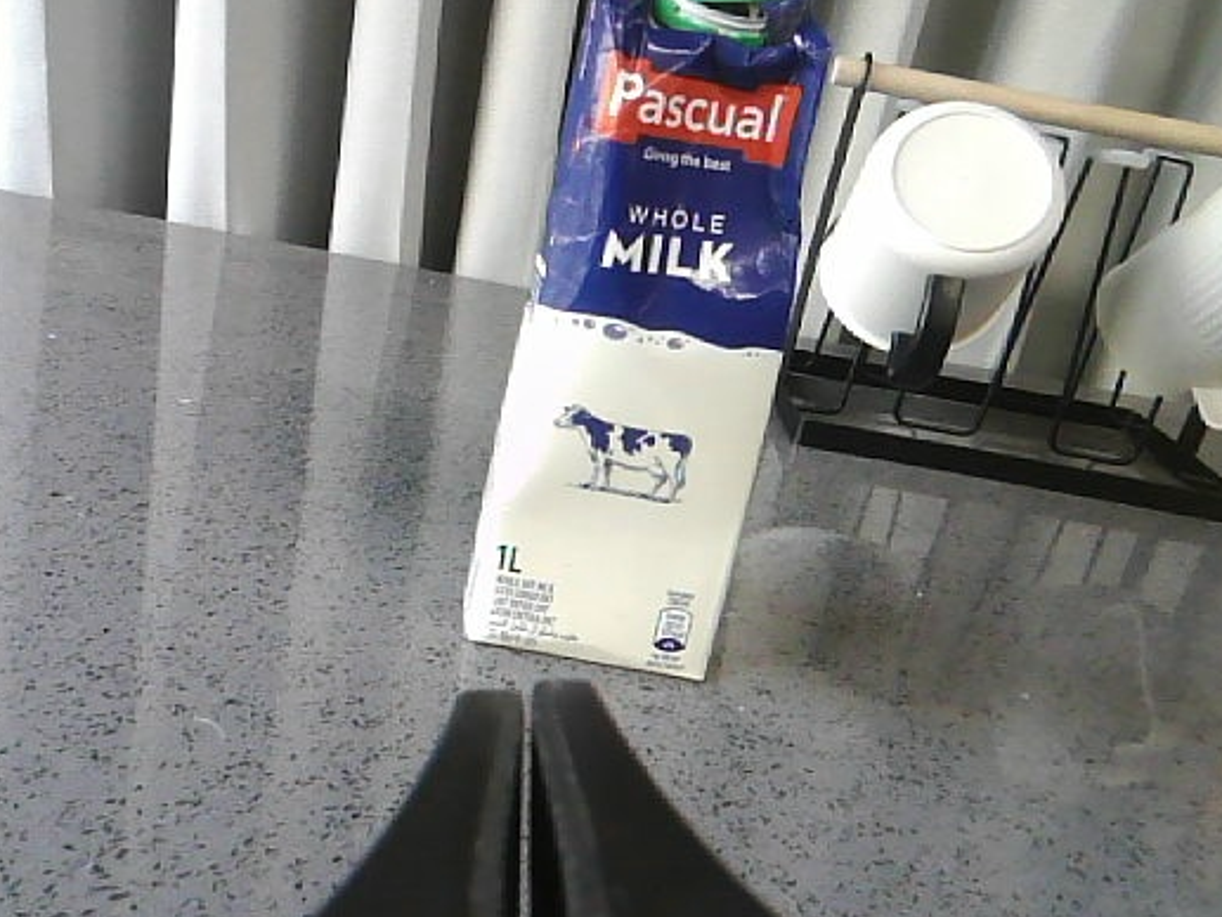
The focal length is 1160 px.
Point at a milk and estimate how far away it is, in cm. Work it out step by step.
Position in the image: (653, 308)
Edges: (535, 286), (785, 338)
Size in pixels = √((785 − 535)² + (338 − 286)²) = 255 px
True size ≈ 6.8 cm
Distance = focal length × true size / size in pixels = 1160 × 6.8 / 255 = 30.9 cm
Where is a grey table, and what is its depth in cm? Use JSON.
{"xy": [107, 547], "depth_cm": 37.0}
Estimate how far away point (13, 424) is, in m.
0.442
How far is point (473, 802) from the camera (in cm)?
9.0
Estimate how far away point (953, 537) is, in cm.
50.4
